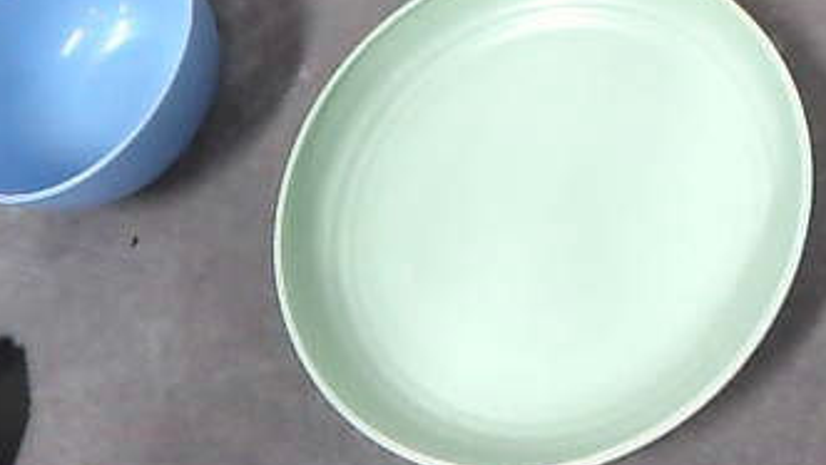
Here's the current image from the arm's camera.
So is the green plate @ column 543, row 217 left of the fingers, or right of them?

right

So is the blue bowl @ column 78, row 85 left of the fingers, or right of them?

left

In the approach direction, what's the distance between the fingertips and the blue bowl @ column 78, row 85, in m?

~0.39 m

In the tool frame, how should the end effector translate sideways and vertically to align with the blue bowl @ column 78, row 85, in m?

left by 0.17 m and down by 0.11 m

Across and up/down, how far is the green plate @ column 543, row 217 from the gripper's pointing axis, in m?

right by 0.04 m and down by 0.11 m

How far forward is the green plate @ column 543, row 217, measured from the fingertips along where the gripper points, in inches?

~10 in

